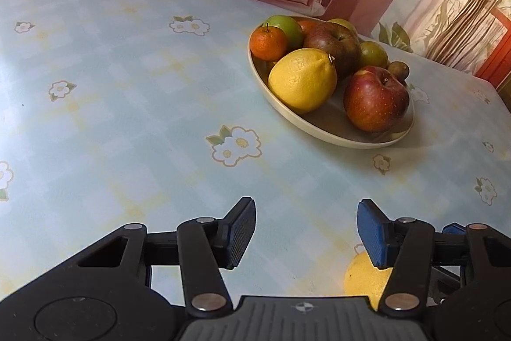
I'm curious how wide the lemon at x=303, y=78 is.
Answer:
About 55 millimetres, judging by the image.
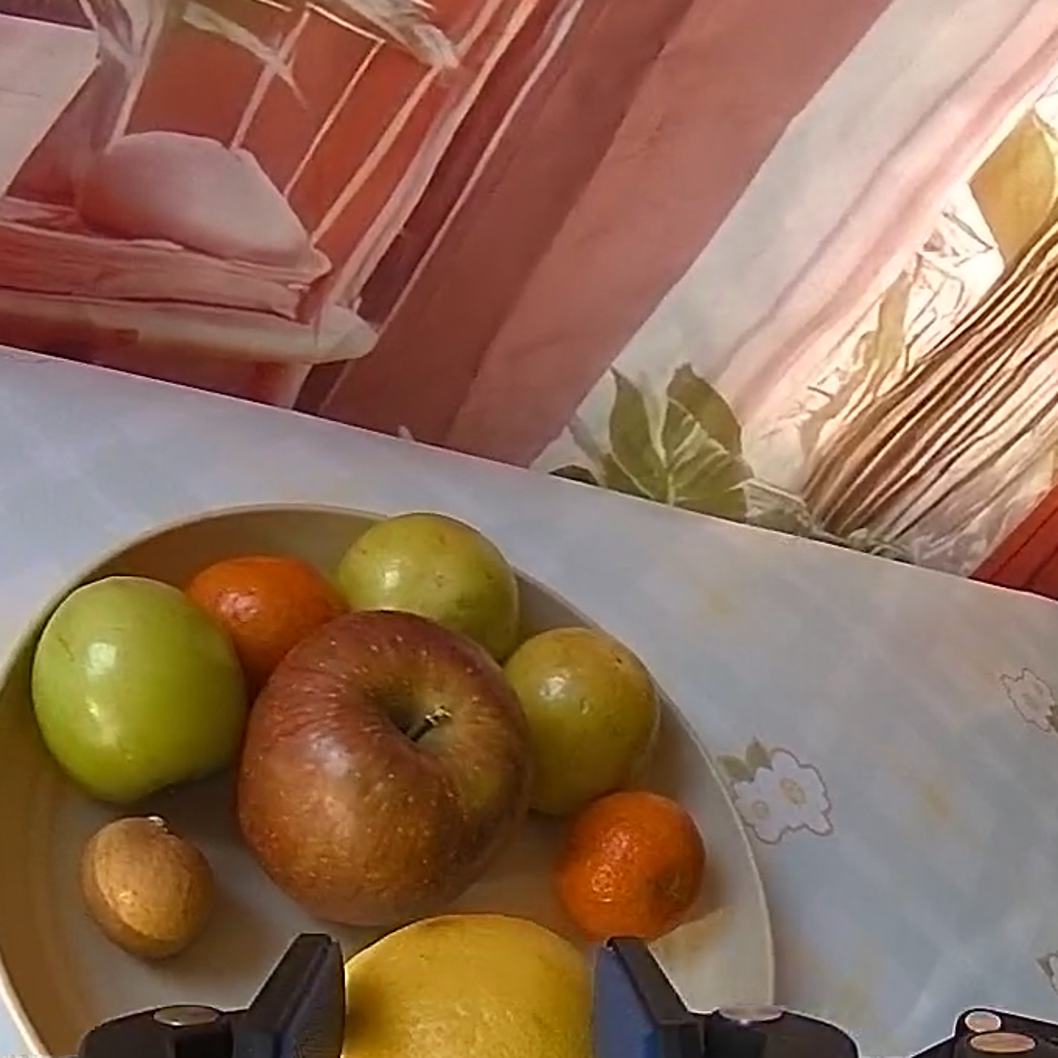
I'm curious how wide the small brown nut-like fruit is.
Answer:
About 28 millimetres, judging by the image.
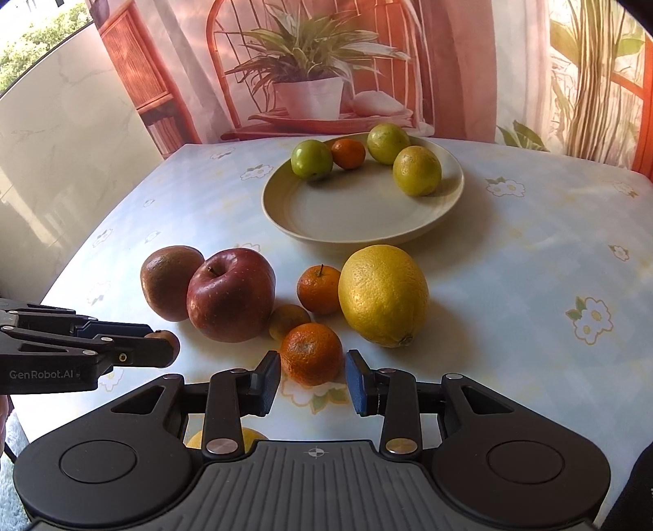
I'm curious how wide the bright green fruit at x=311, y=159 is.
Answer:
About 44 millimetres, judging by the image.
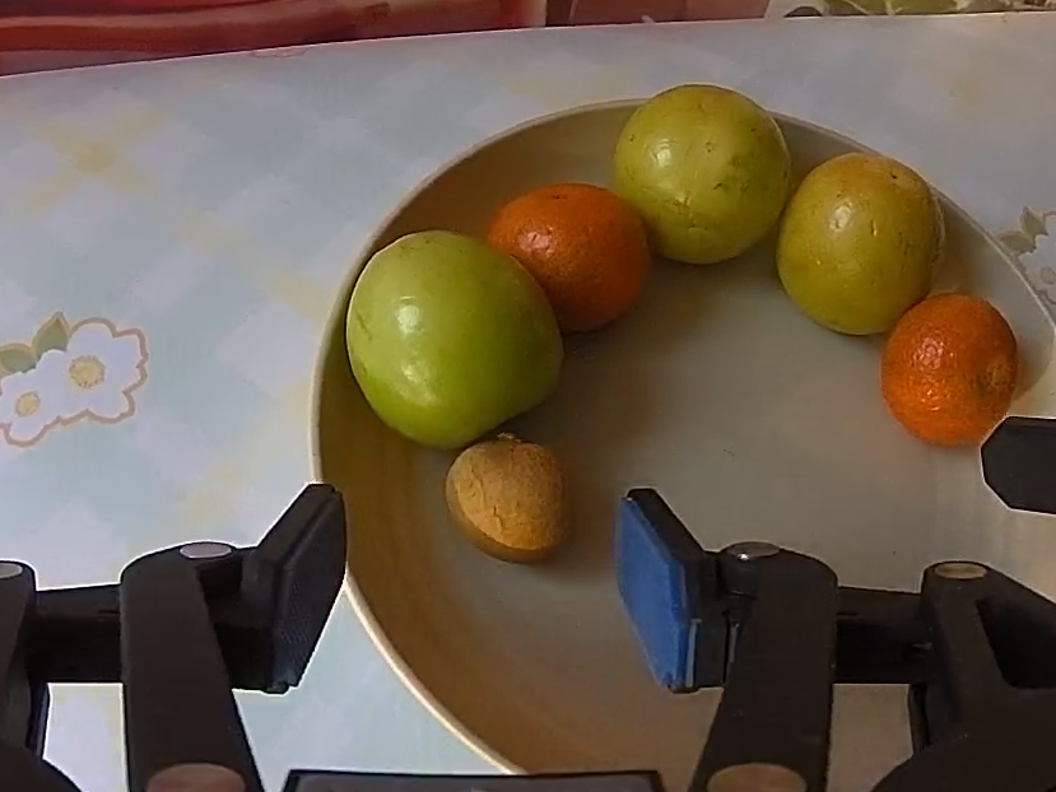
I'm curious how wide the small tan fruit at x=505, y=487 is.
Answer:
About 24 millimetres, judging by the image.
